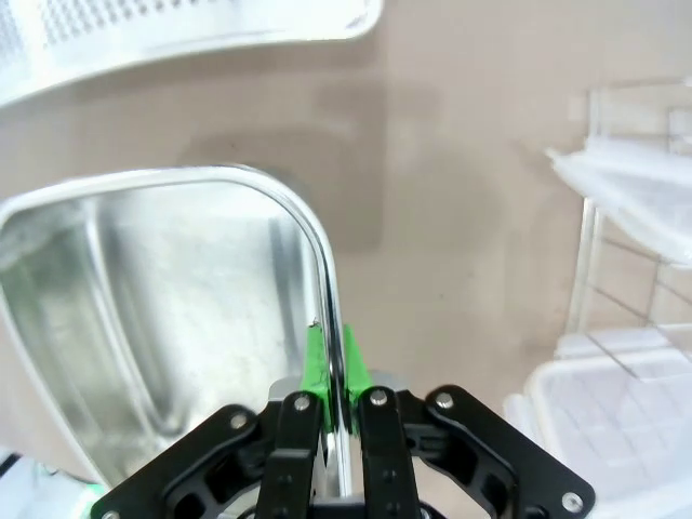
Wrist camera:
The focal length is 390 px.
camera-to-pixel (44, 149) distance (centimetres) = 26.9
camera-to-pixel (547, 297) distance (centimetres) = 28.1
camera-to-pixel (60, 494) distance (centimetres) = 54.1
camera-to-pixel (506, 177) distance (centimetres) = 25.7
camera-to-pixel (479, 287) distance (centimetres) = 28.2
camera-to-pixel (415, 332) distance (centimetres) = 29.5
